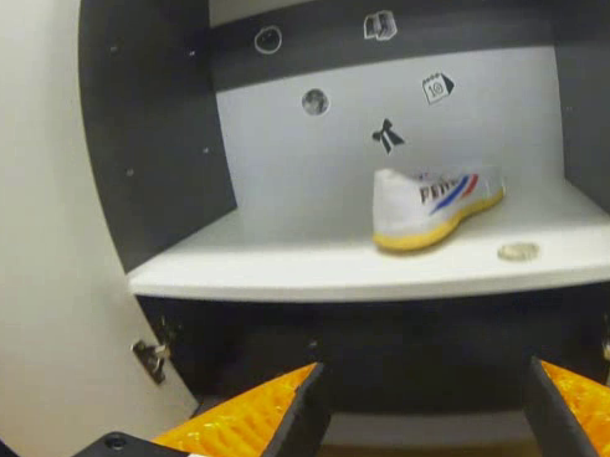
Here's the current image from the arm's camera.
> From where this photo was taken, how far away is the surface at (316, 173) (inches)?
The depth is 21.9 inches.
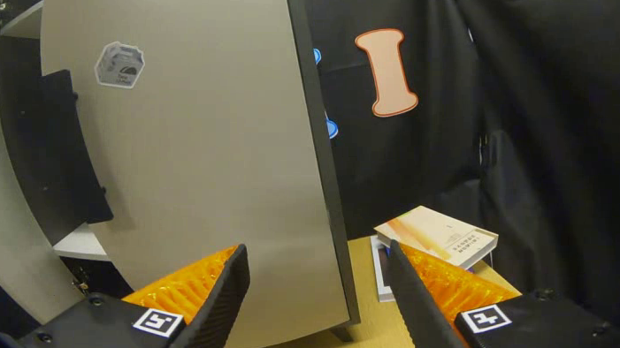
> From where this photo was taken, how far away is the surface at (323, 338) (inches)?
The depth is 18.4 inches.
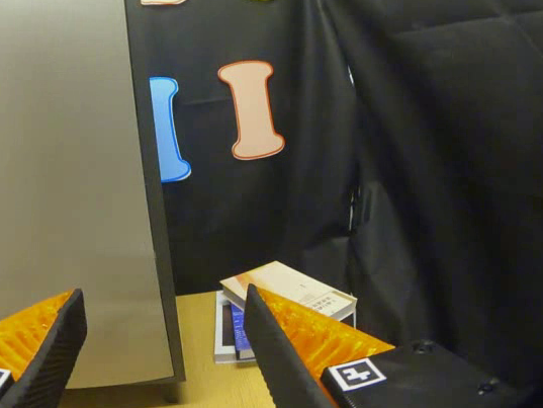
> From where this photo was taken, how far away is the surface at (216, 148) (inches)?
The depth is 33.3 inches.
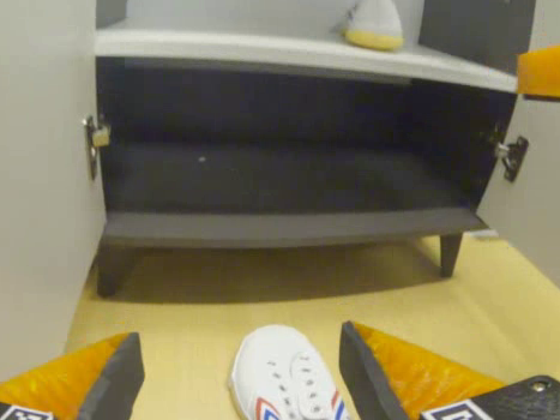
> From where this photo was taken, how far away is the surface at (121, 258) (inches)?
The depth is 16.4 inches.
